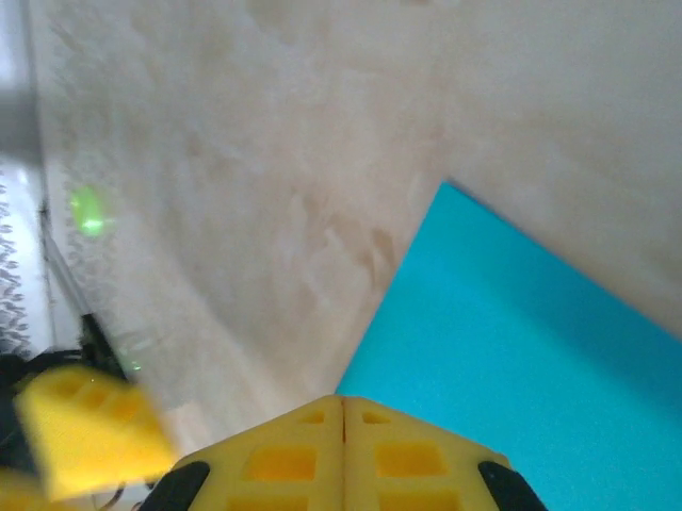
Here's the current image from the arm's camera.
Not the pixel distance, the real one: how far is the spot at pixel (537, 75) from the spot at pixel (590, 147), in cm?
It's about 2.0 cm.
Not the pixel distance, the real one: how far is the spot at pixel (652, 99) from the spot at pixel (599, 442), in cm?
It's about 7.7 cm.
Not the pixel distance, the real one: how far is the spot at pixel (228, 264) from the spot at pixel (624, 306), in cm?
It's about 17.2 cm.
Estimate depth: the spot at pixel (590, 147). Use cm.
The camera is 8.9 cm from the spot at pixel (590, 147).
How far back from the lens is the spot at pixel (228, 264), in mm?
It's 214 mm away.
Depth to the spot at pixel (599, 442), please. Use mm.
99 mm, roughly.
